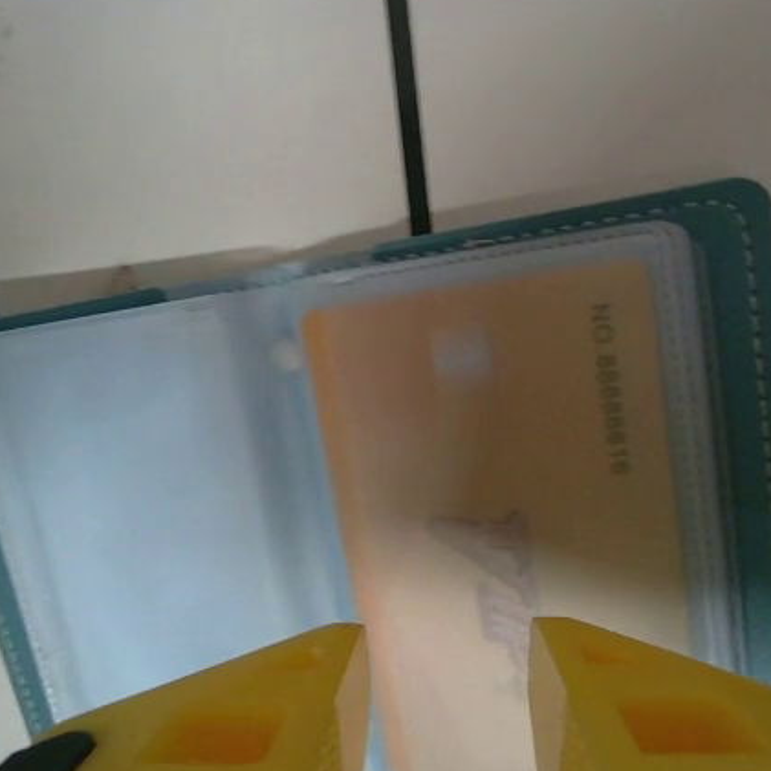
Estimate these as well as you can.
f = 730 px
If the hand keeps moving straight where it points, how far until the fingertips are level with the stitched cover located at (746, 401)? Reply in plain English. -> Around 0.8 in to go.
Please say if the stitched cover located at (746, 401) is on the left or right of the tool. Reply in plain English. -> For the stitched cover located at (746, 401), it's right.
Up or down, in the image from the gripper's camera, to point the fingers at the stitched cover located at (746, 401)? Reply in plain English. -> Should be up.
